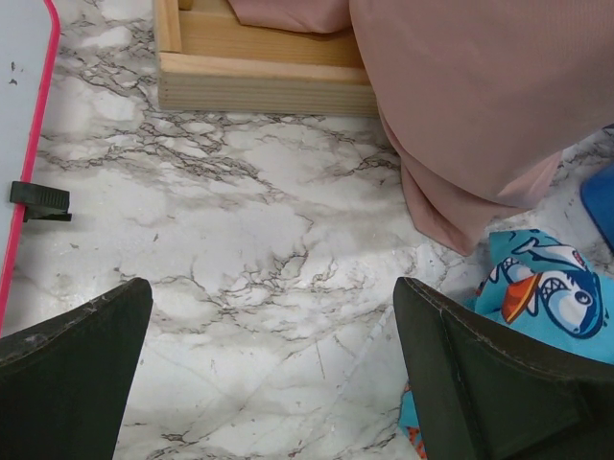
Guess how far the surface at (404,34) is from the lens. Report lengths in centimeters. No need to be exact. 26 centimeters
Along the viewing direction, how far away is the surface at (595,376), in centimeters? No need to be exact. 6 centimeters
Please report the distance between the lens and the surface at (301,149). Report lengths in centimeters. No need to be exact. 37 centimeters
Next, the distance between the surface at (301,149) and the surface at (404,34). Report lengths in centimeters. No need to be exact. 14 centimeters
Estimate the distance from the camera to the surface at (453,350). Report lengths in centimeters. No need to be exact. 10 centimeters
